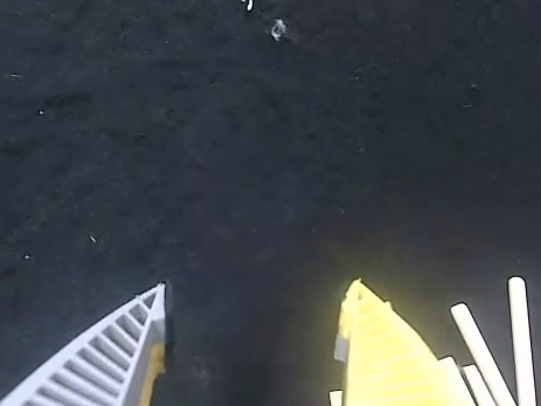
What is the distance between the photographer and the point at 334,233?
0.212 meters

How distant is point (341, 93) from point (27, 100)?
0.133 metres

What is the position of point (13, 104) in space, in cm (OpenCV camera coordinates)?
(-10.0, -3.8, 20.2)

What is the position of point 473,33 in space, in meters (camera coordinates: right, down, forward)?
(0.102, -0.085, 0.283)

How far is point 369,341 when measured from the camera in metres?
0.113

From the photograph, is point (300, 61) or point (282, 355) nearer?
point (282, 355)

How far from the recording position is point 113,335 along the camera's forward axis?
0.111 m

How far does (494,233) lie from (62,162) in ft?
0.580

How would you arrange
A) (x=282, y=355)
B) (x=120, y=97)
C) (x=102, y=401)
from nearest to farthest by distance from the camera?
(x=102, y=401), (x=282, y=355), (x=120, y=97)

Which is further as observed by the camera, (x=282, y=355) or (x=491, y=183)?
(x=491, y=183)

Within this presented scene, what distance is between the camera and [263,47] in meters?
0.245

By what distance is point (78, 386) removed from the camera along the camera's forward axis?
0.093 m

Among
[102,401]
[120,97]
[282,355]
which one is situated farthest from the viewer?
[120,97]

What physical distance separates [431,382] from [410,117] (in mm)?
168

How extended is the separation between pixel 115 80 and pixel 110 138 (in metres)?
0.028

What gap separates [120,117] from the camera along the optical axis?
0.211 metres

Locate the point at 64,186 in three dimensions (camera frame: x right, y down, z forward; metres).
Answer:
(-0.077, -0.006, 0.193)

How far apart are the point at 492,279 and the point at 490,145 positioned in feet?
0.212

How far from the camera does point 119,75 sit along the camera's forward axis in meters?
0.220

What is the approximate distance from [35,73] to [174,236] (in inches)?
3.51

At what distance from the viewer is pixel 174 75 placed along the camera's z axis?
0.743ft

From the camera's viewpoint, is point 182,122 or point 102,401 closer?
point 102,401

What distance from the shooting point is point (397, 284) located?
0.683 feet
